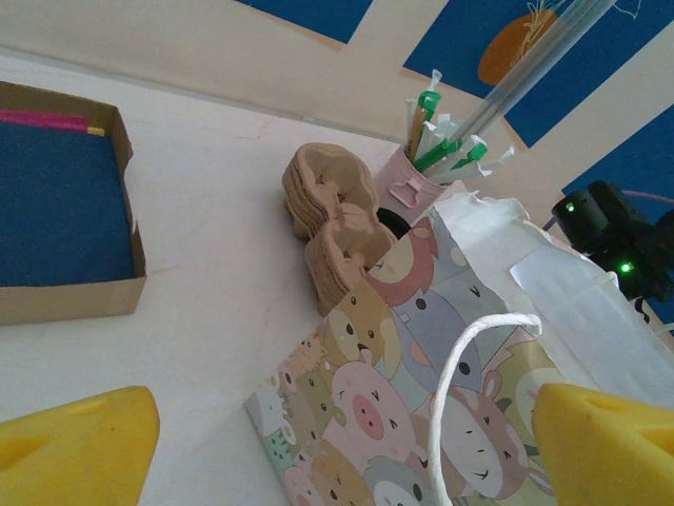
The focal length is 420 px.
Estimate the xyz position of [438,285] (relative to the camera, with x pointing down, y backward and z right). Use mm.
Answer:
(16, -198, 48)

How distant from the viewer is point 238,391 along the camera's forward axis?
0.370 m

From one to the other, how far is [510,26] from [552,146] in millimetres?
236

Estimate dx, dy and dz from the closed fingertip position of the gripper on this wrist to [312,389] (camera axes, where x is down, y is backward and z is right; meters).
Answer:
(0.057, -0.184, -0.019)

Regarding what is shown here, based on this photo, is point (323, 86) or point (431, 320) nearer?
point (431, 320)

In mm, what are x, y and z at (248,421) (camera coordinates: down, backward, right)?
(147, -359, -78)

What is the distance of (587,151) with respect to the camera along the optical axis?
75.9 centimetres

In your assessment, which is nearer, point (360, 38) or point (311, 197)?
point (311, 197)

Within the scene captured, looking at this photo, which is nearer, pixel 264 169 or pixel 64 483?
pixel 64 483

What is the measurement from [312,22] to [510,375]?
583mm

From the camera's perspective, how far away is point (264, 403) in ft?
1.102

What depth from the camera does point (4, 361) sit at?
29.3 centimetres

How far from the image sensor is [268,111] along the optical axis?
697 millimetres

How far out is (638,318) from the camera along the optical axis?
0.800 feet

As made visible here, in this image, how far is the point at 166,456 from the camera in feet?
1.021

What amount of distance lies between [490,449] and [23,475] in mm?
179

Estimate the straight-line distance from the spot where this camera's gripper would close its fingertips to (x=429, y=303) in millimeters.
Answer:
118

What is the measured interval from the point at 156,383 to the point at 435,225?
27.0 cm

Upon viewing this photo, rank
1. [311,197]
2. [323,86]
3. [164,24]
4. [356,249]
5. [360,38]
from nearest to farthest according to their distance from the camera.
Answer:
[311,197] → [356,249] → [164,24] → [360,38] → [323,86]

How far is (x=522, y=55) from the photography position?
807mm

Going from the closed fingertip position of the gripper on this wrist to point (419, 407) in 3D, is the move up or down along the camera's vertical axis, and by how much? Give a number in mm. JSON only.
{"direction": "down", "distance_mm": 44}

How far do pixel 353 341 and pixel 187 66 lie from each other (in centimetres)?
51.7

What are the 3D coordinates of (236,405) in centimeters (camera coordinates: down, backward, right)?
(13.4, -36.1, -8.9)

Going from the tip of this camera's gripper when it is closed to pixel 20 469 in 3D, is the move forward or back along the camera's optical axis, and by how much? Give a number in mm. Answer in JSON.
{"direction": "back", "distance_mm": 34}

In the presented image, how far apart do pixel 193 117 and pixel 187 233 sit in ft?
0.655

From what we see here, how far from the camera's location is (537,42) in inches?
31.19

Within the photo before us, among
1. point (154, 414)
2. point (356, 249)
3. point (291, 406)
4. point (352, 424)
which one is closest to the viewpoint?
point (154, 414)
